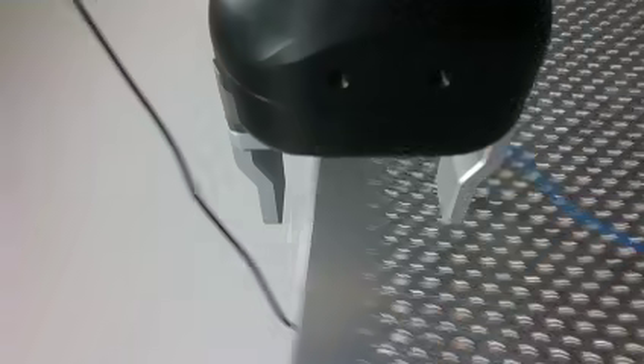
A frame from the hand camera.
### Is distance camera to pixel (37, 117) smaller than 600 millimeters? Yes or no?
yes

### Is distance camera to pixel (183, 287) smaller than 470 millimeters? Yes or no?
yes

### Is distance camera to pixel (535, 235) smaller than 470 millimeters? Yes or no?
yes

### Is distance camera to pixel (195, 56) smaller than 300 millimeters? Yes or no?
no

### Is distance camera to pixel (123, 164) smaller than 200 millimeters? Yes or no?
no

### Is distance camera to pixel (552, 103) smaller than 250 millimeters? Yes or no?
no

